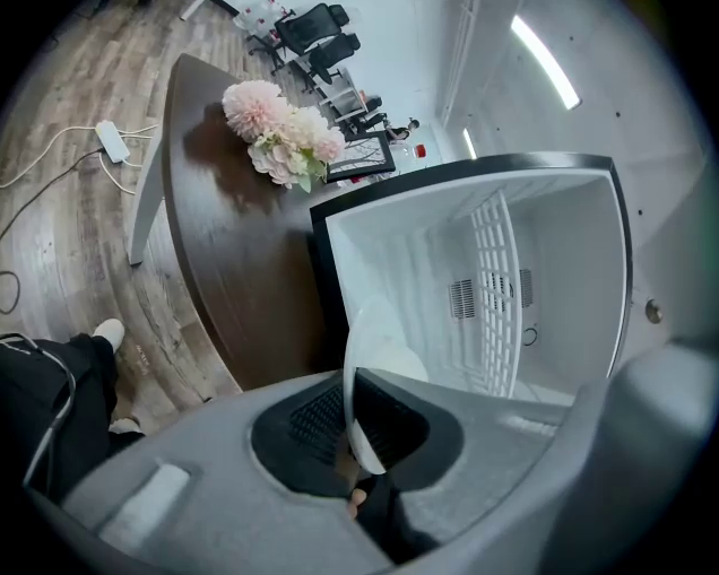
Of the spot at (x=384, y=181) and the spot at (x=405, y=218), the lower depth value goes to the spot at (x=384, y=181).
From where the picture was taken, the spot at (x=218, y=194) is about 0.116 m away.
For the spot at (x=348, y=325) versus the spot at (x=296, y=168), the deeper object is the spot at (x=348, y=325).
